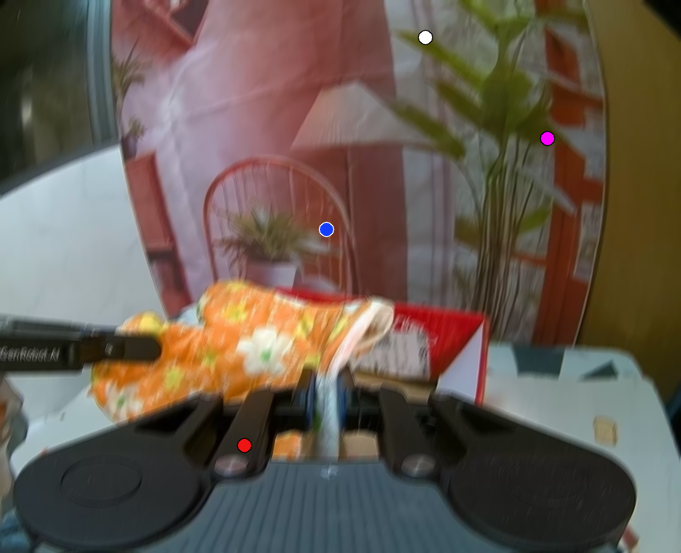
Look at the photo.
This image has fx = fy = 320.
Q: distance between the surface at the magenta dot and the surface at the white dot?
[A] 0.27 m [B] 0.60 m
A
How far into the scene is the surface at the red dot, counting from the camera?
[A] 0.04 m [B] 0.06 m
B
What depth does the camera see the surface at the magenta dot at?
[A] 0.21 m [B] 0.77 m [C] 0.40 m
C
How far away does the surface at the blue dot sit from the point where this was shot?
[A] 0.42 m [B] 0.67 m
B
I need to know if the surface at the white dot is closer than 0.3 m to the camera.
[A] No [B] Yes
A
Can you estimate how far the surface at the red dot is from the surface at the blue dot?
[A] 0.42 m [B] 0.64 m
B
